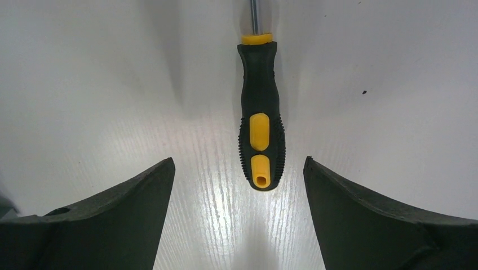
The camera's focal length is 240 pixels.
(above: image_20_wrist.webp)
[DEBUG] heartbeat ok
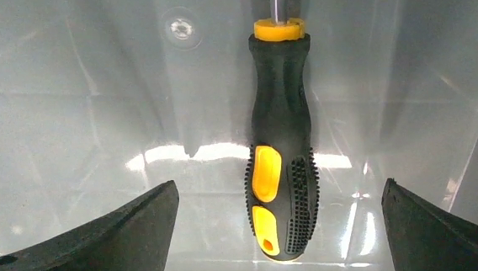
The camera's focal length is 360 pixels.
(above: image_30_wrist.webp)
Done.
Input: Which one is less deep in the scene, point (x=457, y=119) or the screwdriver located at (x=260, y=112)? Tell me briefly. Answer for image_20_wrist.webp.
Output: The screwdriver located at (x=260, y=112) is nearer the lens.
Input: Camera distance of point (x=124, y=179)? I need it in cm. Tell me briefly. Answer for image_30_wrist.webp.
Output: Close to 17.6cm.
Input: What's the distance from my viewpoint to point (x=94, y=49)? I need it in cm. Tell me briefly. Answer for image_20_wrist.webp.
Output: The depth is 14.1cm.
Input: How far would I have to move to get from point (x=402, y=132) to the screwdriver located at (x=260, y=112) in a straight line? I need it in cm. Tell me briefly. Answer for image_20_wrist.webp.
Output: Around 10.9cm, point to point.
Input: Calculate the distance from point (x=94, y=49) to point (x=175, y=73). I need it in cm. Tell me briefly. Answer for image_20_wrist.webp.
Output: 4.7cm or so.
